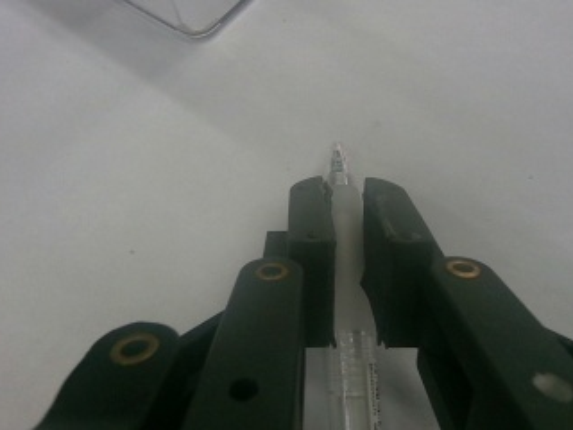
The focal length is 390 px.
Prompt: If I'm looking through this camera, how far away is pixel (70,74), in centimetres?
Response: 14.4

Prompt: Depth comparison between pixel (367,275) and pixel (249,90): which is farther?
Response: pixel (249,90)

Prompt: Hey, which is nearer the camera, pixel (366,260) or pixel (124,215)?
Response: pixel (366,260)

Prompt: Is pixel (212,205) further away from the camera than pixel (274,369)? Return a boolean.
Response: True

